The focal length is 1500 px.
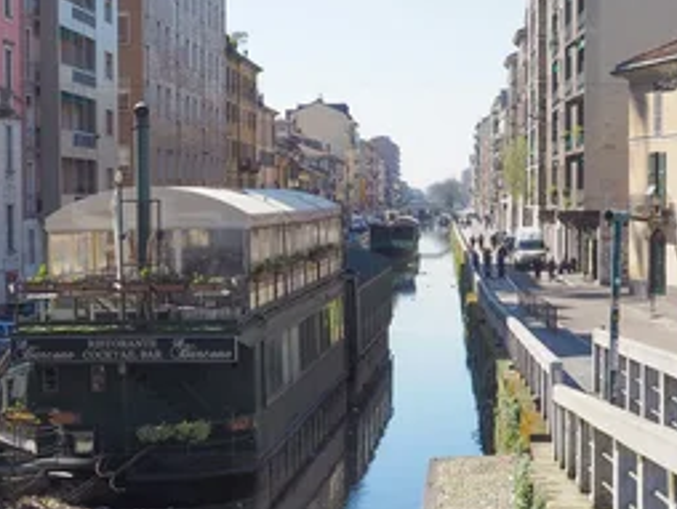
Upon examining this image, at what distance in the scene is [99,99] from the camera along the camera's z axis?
63.6 meters

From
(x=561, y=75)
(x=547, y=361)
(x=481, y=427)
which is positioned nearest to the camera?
(x=547, y=361)

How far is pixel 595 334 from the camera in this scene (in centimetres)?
1674

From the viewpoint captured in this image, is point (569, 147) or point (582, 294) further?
point (569, 147)

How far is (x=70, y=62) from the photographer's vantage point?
59117mm

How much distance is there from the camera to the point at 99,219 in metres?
26.7

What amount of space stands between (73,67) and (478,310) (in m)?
19.0

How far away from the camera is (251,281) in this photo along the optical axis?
25806mm

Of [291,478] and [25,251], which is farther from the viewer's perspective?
[25,251]

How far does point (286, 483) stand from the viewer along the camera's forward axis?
1054 inches

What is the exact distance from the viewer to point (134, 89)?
69.1 m

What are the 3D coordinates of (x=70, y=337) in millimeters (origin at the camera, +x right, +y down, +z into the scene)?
(-4153, 1282, 23004)

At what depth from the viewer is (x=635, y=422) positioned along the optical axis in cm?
1020

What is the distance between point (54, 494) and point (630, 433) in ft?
48.0

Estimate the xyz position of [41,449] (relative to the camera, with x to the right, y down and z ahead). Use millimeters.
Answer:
(-4649, 3049, 23141)

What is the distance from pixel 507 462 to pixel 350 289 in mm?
19364

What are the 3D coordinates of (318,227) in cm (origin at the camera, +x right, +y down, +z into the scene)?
(-50, -65, 3668)

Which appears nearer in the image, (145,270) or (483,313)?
(145,270)

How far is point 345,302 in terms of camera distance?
42.1 meters

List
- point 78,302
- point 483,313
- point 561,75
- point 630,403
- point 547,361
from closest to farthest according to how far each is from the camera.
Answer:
point 630,403 < point 547,361 < point 78,302 < point 483,313 < point 561,75

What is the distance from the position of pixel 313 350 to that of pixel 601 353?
656 inches

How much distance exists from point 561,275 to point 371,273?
1997cm

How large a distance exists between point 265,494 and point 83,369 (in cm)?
393
